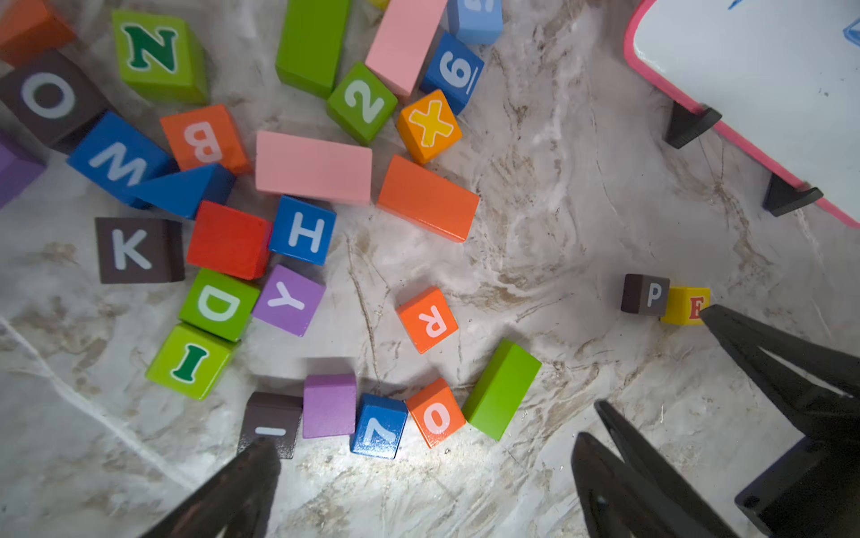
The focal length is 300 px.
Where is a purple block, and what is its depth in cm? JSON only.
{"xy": [329, 391], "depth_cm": 17.6}
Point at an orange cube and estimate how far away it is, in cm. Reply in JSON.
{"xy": [201, 131], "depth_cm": 15.1}
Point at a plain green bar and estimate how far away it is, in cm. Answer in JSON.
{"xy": [315, 25], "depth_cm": 16.0}
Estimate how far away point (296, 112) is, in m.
0.174
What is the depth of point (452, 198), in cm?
18.7
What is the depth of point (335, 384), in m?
0.178
